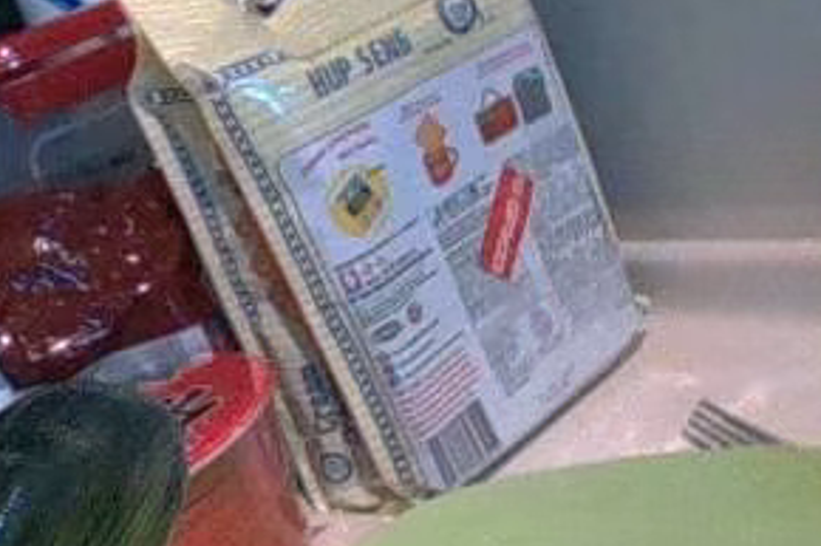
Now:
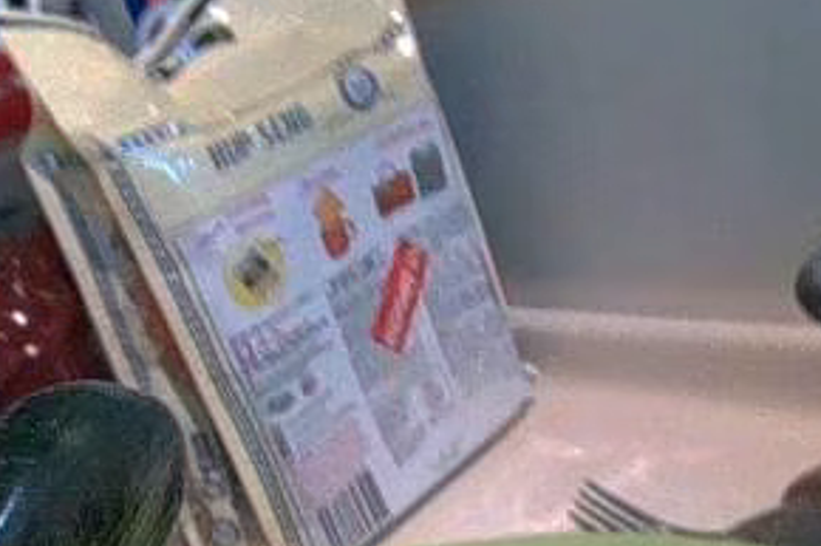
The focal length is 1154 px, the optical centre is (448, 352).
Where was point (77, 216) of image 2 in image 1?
[184, 152]
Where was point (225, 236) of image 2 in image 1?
[327, 163]
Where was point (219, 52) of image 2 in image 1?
out of view
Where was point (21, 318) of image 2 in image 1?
[133, 257]
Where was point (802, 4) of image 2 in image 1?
out of view
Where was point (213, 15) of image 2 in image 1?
out of view
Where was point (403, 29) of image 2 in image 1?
out of view
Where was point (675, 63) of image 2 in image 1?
out of view
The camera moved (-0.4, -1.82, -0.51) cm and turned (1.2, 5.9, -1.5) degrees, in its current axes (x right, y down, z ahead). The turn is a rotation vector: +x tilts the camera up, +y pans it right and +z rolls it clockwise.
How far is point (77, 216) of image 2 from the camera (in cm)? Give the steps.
In image 1: (184, 152)
Lens distortion: small
Without the rotation = (184, 152) rotated by (-1.2, -5.9, 1.5) degrees = (62, 163)
Shift in y = 163 − 216 = -53 px
Pixels from centre = 163 − 352 = -189 px
Depth = (focal length × move down − pixels from centre × move ahead) ÷ shift = (1154 × (-1.82) − (-189) × (-0.51)) ÷ (-53) = (-2100.28 − 96.39) ÷ (-53) = -2196.67 ÷ (-53) = 41.4 cm
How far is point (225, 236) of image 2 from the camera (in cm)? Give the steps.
In image 1: (327, 163)
Lens distortion: small
Without the rotation = (327, 163) rotated by (-1.2, -5.9, 1.5) degrees = (211, 180)
Shift in y = 180 − 236 = -56 px
Pixels from centre = 180 − 352 = -172 px
Depth = (focal length × move down − pixels from centre × move ahead) ÷ shift = (1154 × (-1.82) − (-172) × (-0.51)) ÷ (-56) = (-2100.28 − 87.72) ÷ (-56) = -2188 ÷ (-56) = 39.1 cm
